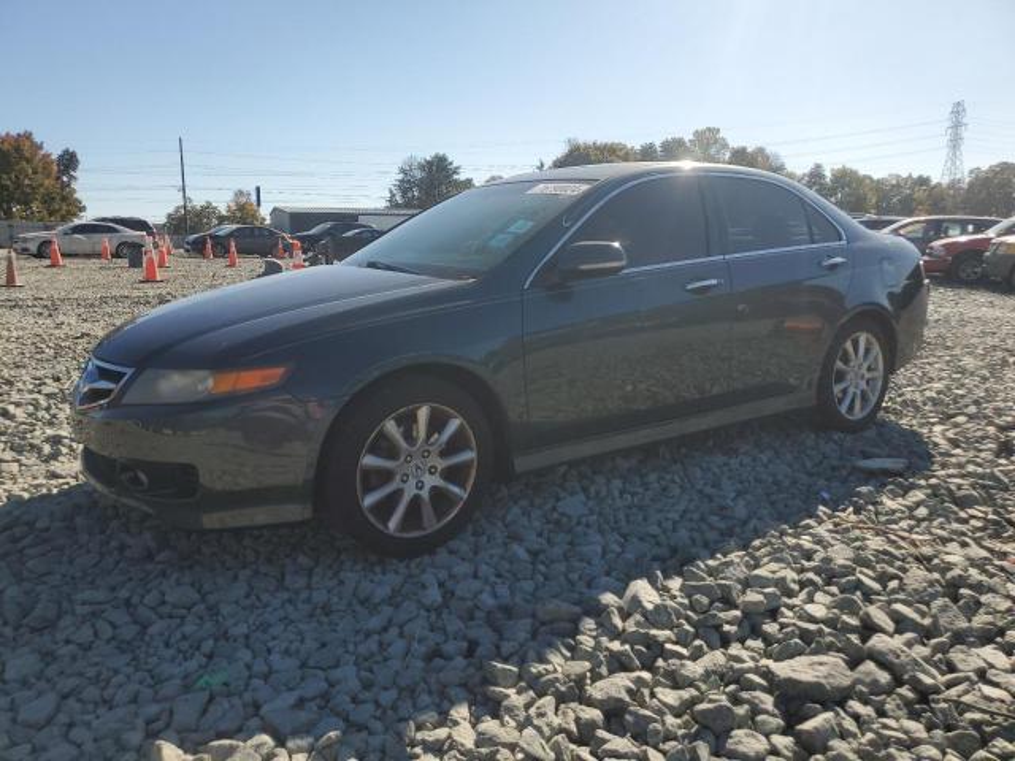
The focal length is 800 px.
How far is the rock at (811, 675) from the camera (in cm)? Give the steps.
Edges: (770, 676), (854, 676)
Real size ≈ 25.1 cm
Size in the image = 854 − 770 = 84 px
Distance = focal length × real size ÷ size in the image = 800 × 25.1 ÷ 84 = 239.0 cm
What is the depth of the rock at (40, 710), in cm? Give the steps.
Edges: (17, 721), (59, 698)
Real size ≈ 13.8 cm
Size in the image = √((59 − 17)² + (721 − 698)²) = 48 px
Distance = focal length × real size ÷ size in the image = 800 × 13.8 ÷ 48 = 230.0 cm
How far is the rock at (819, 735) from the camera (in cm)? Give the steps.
Edges: (796, 741), (837, 720)
Real size ≈ 12.5 cm
Size in the image = √((837 − 796)² + (741 − 720)²) = 46 px
Distance = focal length × real size ÷ size in the image = 800 × 12.5 ÷ 46 = 217.4 cm
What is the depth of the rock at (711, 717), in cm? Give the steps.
Edges: (691, 716), (736, 716)
Real size ≈ 12.5 cm
Size in the image = 736 − 691 = 45 px
Distance = focal length × real size ÷ size in the image = 800 × 12.5 ÷ 45 = 222.2 cm
